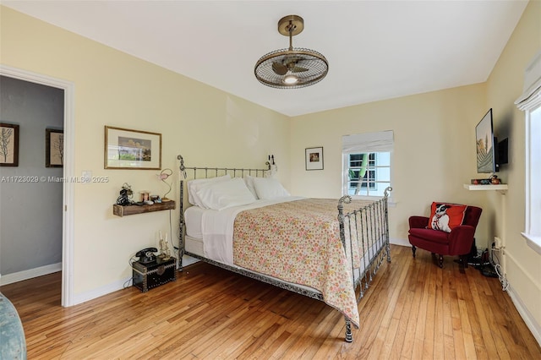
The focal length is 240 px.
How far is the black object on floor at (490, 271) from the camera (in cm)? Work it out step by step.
Edges: (480, 271), (496, 271)
Actual size: about 19.1 cm
Size in pixels = 496 - 480 = 16 px
Distance from the camera = focal length * actual size / size in pixels = 240 * 19.1 / 16 = 286.5 cm
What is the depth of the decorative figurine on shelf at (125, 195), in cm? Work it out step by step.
Edges: (124, 183), (124, 206)
Actual size: about 24.8 cm
Size in pixels = 206 - 183 = 23 px
Distance from the camera = focal length * actual size / size in pixels = 240 * 24.8 / 23 = 258.8 cm
